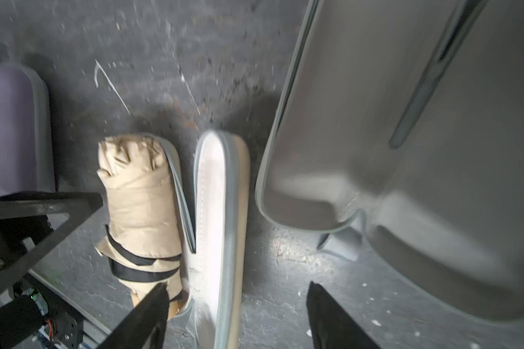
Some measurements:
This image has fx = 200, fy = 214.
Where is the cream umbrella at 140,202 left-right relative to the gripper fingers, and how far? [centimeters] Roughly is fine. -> left: 9
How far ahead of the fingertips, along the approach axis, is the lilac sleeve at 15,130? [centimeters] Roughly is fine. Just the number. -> 17
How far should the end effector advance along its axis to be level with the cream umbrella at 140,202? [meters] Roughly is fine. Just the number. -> 0.08
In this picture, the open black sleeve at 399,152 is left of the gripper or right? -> right
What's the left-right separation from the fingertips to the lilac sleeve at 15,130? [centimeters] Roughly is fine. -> left: 27
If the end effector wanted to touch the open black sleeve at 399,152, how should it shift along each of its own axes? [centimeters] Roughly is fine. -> right: 11, up: 4, forward: 7
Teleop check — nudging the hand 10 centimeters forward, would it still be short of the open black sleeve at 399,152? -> No
